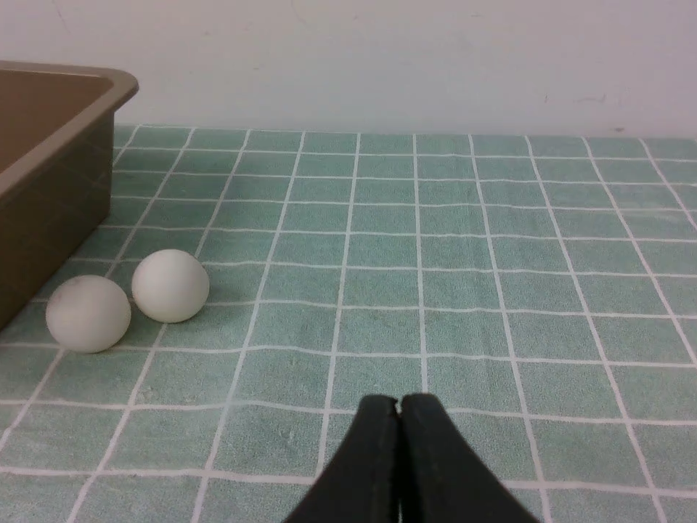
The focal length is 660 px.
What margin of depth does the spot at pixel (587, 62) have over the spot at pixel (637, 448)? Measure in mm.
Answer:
246
